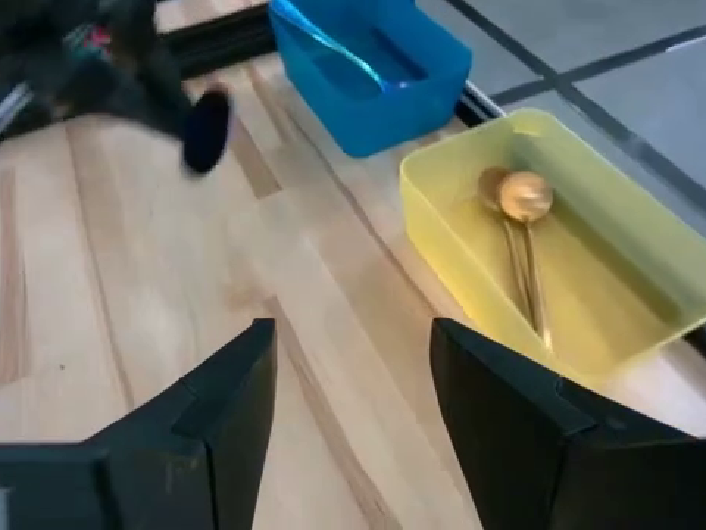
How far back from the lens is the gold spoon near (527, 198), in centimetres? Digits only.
36.9

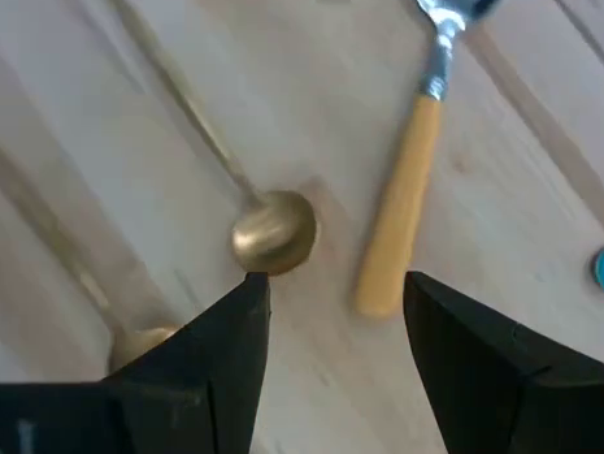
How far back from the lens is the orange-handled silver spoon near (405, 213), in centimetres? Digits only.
17.9

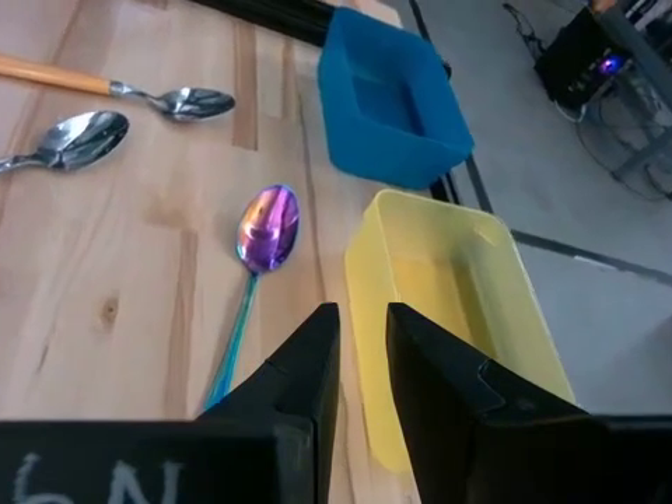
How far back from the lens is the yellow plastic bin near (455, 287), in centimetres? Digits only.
40.0

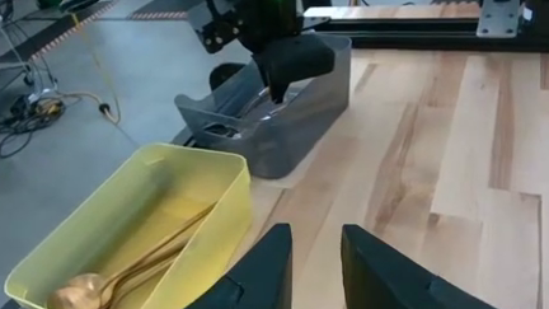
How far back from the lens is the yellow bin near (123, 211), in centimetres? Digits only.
40.4

